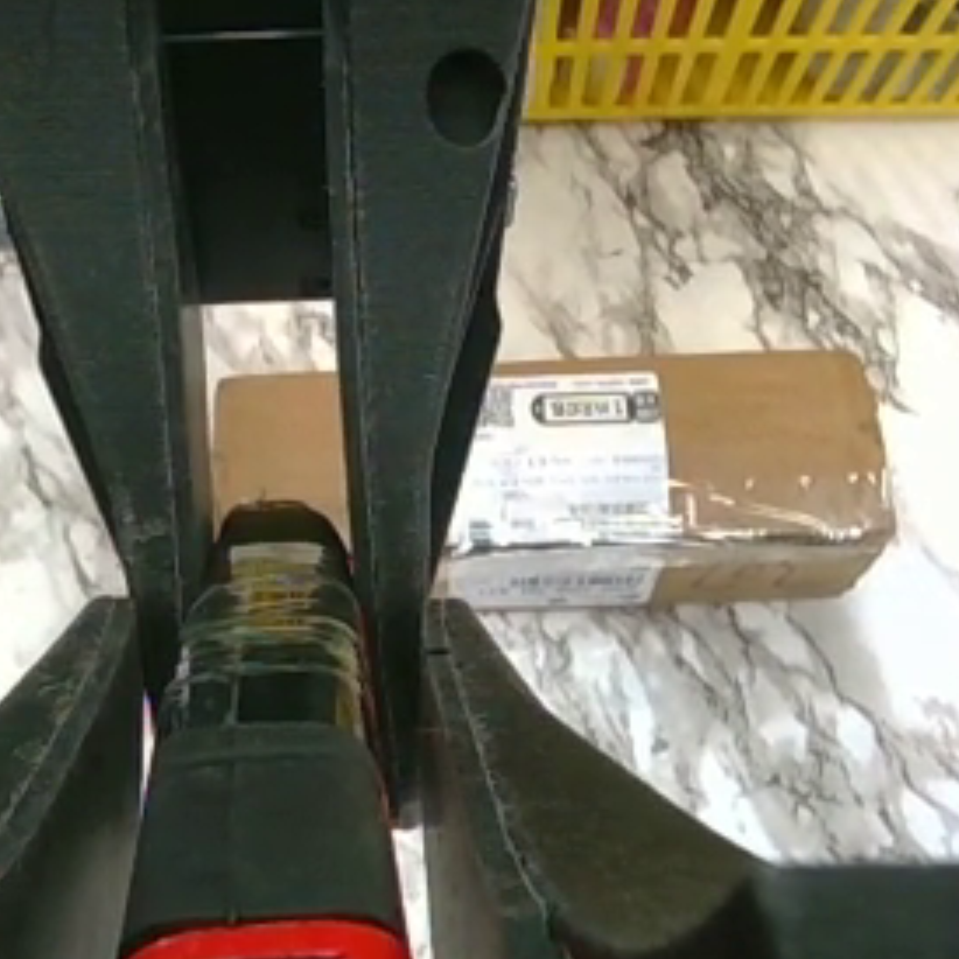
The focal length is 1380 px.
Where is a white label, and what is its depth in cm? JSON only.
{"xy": [568, 446], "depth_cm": 48.1}
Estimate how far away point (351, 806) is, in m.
0.11
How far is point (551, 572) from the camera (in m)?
0.49
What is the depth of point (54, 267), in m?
0.14
